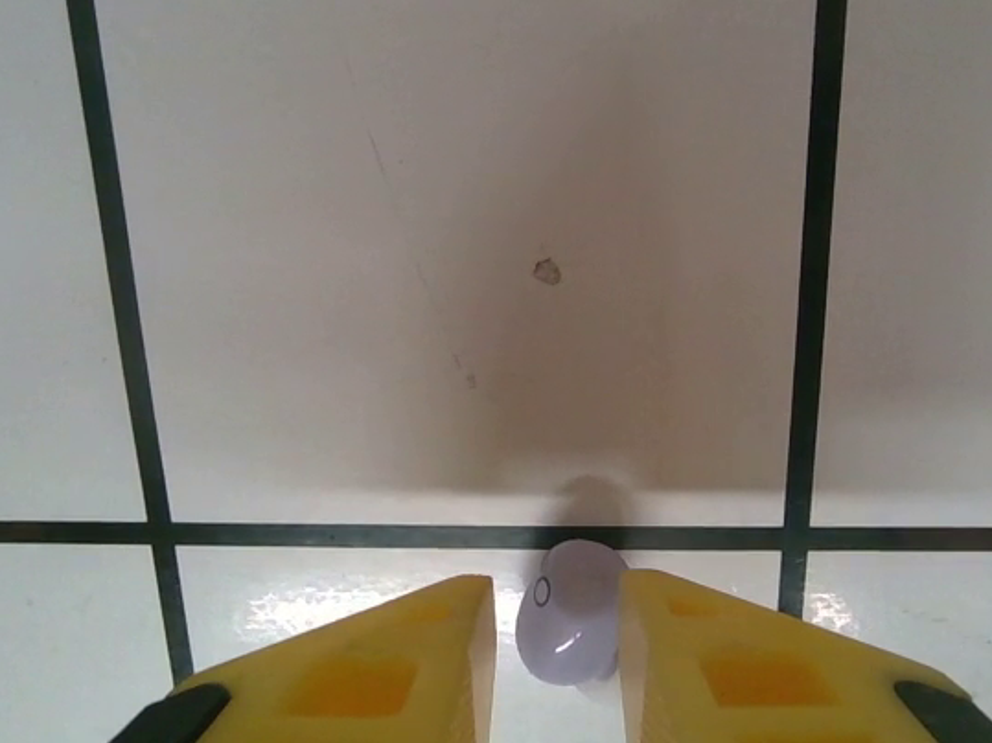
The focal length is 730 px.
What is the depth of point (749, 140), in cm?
9.7
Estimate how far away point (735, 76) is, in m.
0.095
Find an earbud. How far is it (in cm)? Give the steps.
Position in the image: (567, 620)
Endpoints: (562, 685), (578, 539)
Apparent span = √((578 - 562)² + (685 - 539)²) = 147 px
Real span ≈ 2.1 cm
Distance from the camera = focal length × real span / apparent span = 730 × 2.1 / 147 = 10.4 cm
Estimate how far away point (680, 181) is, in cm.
9.9
